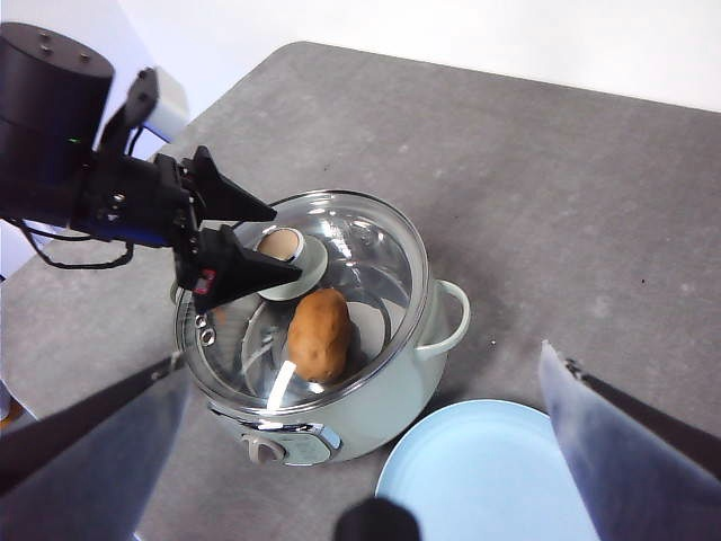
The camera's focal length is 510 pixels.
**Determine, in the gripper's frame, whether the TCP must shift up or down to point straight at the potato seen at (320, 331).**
Move down.

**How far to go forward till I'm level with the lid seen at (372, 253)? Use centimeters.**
I'd say 38.4 centimeters.

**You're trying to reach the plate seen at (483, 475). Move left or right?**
Right!

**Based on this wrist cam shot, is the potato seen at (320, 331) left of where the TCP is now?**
yes

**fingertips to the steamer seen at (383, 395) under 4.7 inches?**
no

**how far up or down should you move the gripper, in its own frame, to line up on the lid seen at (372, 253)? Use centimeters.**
Shift 10.3 centimeters down.

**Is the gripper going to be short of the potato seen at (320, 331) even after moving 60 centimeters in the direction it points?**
no

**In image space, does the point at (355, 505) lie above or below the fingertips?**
The point at (355, 505) appears below the fingertips in the photo.

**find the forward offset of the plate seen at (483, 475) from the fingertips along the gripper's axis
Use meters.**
0.243 meters ahead.

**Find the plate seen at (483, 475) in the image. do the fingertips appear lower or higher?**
The fingertips are higher in the image.

